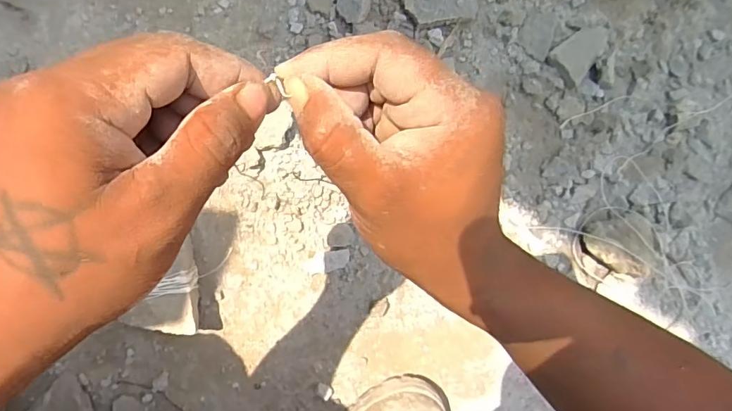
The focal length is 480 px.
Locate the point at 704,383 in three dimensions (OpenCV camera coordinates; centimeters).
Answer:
(15.8, 8.3, 25.1)

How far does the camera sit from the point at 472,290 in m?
0.207

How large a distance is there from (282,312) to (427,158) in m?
0.388

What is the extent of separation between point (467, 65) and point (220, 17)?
0.277 meters

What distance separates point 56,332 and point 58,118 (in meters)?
0.062

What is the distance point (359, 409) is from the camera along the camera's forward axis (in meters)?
0.536

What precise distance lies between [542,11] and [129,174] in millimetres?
565

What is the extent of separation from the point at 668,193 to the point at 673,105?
4.34 inches

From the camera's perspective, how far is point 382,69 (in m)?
0.177

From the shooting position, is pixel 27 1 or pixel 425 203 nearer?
pixel 425 203

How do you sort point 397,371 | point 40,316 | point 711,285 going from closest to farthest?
point 40,316 → point 397,371 → point 711,285

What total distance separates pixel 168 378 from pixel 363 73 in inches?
17.38

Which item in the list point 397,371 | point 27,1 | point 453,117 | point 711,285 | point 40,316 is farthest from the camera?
point 711,285

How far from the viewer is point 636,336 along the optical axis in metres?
0.252

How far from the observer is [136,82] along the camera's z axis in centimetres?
13.7

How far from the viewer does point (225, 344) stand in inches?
20.11

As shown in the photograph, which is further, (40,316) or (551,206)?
(551,206)

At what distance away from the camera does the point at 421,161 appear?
180 millimetres

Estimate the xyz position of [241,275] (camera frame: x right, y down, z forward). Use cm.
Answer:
(-13.6, 7.4, 50.8)

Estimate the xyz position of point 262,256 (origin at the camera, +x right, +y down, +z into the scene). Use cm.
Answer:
(-11.4, 5.4, 51.3)

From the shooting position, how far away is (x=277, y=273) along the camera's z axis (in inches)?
20.41

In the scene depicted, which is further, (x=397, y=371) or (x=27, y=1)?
(x=397, y=371)

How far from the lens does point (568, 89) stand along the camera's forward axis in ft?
1.949
